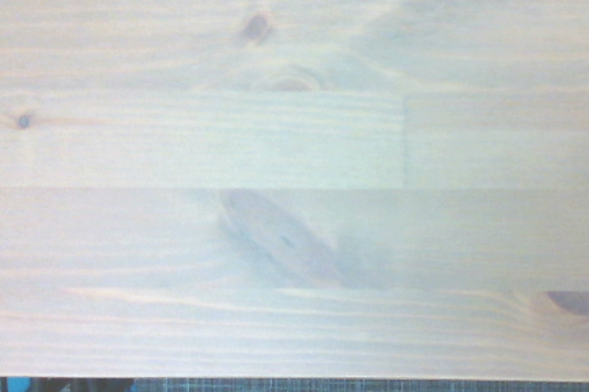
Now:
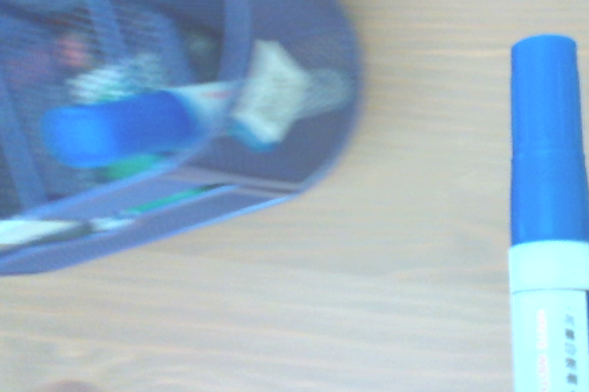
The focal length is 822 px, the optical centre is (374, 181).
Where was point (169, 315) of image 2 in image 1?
out of view
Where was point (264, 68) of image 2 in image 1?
out of view
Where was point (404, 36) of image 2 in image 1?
out of view
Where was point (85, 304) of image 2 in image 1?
out of view
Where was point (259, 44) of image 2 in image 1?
out of view
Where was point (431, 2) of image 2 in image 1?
out of view
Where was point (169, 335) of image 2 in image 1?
out of view
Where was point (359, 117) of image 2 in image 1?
out of view
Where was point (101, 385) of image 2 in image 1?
out of view
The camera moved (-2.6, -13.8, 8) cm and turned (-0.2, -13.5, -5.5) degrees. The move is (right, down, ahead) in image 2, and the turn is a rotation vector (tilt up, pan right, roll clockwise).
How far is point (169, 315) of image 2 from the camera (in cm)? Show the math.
Match in image 1: out of view, so can't triangulate
Depth ≈ 35.5 cm
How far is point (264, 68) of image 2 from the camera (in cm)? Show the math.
Match in image 1: out of view, so can't triangulate
Depth ≈ 24.6 cm
